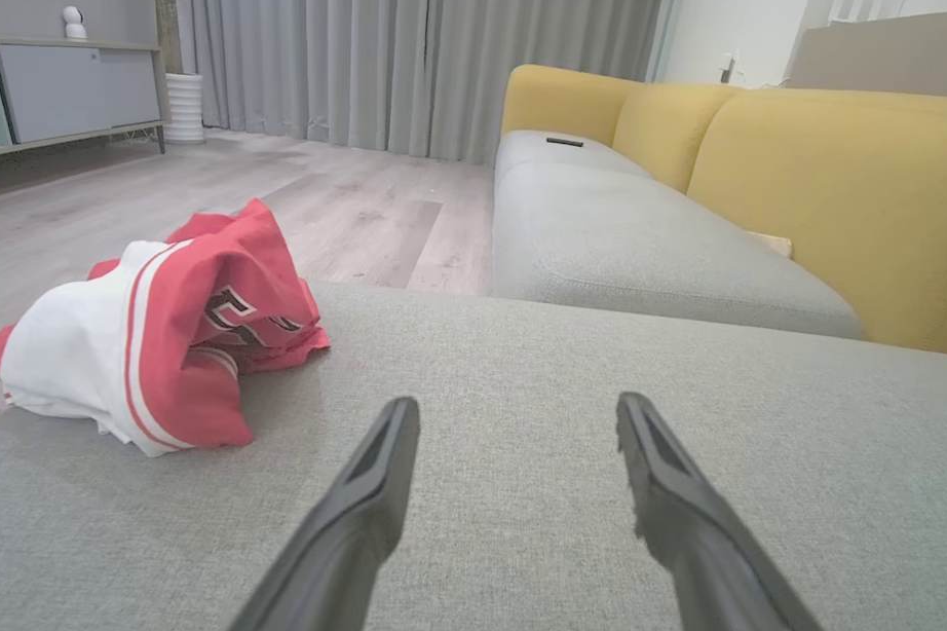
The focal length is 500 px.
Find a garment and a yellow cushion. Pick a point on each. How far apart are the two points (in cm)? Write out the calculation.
Garment: at (125, 353), depth ≈ 22.9 cm
Yellow cushion: at (668, 109), depth ≈ 198.7 cm
Gap in the image plane ≈ 129.5 cm
Depth gap = 198.7 − 22.9 = 175.8 cm
Total distance = √(gap in the image plane² + depth gap²) = √(129.5² + 175.8²) = 218.3 cm
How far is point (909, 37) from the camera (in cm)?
122.0
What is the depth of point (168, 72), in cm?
281.7
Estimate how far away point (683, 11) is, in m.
2.862
